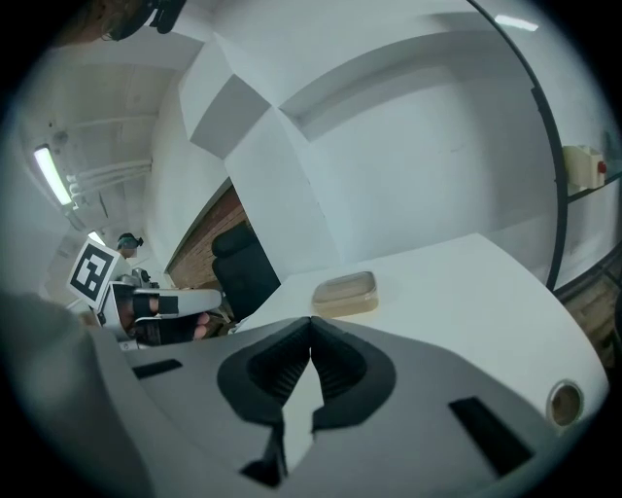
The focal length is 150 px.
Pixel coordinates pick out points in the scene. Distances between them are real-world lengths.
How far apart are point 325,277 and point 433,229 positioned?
0.502m

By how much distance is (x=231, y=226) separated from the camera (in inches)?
42.91

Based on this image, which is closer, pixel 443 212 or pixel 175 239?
pixel 443 212

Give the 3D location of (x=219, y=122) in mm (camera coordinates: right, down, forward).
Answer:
(-392, -533, 455)

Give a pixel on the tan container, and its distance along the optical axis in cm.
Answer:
(345, 293), 31.9 cm

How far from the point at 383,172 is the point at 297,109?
1.527 ft

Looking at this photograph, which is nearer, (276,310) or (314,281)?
(276,310)

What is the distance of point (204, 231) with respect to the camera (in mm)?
1330

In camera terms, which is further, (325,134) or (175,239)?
(175,239)

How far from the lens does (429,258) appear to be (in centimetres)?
35.8

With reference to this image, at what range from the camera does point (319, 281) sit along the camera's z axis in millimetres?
532

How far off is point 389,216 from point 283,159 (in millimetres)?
493

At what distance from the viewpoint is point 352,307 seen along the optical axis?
0.973 ft

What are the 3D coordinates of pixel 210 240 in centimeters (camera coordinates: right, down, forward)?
(-102.6, -6.0, 133.4)

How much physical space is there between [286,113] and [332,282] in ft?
2.303

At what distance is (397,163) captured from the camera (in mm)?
491

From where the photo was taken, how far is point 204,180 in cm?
85.4

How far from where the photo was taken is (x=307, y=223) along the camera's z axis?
0.574 m
